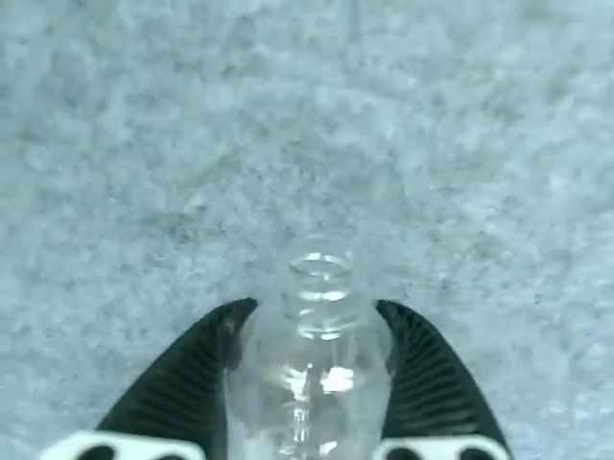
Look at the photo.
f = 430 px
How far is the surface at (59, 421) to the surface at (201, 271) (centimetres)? Looks like 8.7cm.
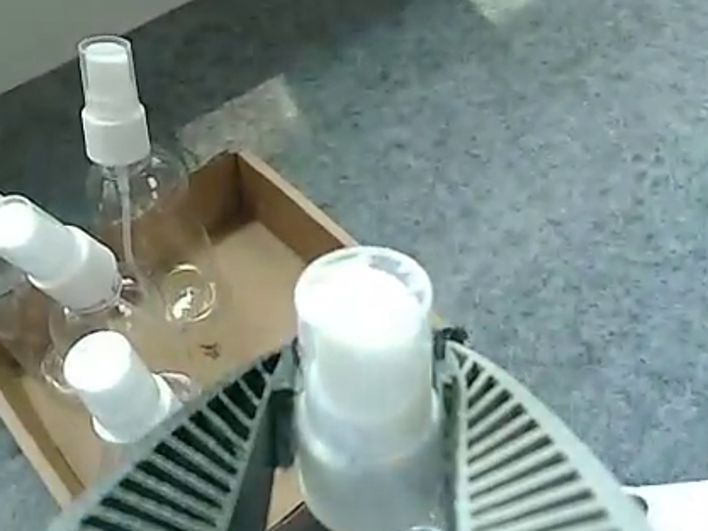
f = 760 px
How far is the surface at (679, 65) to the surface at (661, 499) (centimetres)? Looks like 36.3cm.
